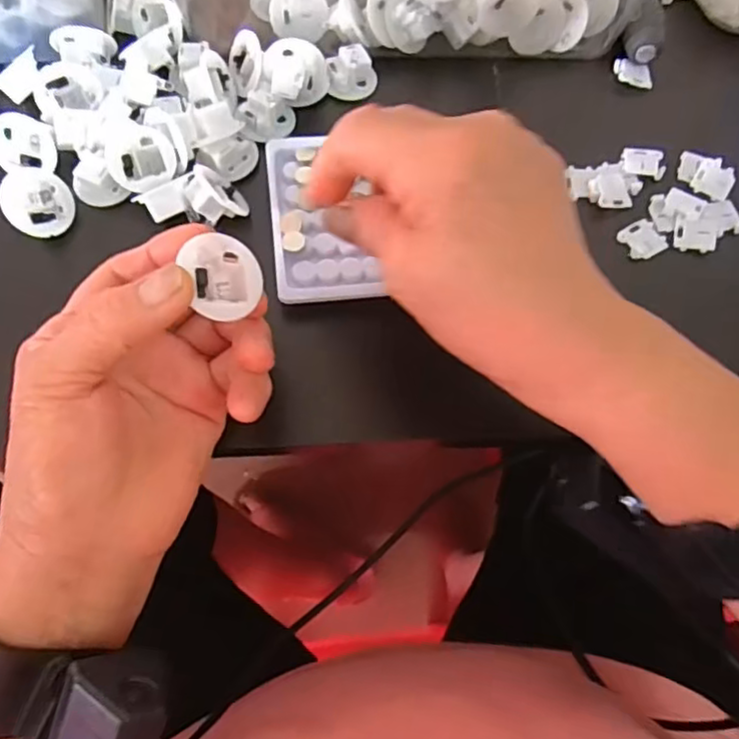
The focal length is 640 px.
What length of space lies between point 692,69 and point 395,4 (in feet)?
0.69

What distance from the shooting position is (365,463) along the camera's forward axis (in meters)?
1.01

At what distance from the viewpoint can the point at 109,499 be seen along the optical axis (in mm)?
229

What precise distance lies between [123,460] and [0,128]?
201mm

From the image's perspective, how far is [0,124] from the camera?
1.048ft

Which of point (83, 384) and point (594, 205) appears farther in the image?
point (594, 205)

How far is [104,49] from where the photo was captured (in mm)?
351

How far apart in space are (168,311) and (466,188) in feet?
0.35

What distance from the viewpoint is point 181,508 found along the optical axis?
0.829 feet

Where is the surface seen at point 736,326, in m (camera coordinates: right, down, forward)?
(0.273, -0.032, 0.475)

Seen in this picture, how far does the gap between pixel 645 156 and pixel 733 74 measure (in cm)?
12.7

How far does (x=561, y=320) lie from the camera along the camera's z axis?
204 mm

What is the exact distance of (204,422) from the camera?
266 mm

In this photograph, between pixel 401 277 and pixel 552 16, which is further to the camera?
pixel 552 16

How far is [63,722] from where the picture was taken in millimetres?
213

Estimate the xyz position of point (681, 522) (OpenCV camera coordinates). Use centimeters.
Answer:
(11.1, 5.4, 22.7)

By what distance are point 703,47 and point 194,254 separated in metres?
0.38

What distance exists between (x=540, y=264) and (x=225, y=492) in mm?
871

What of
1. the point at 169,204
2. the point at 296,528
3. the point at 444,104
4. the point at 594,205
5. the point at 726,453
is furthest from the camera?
the point at 296,528

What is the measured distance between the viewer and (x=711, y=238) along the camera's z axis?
1.093ft

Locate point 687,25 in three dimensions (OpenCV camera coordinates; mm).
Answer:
(207, -224, 414)

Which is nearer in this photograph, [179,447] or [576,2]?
[179,447]

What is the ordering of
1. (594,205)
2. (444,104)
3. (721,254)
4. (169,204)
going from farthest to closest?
(721,254) → (444,104) → (594,205) → (169,204)
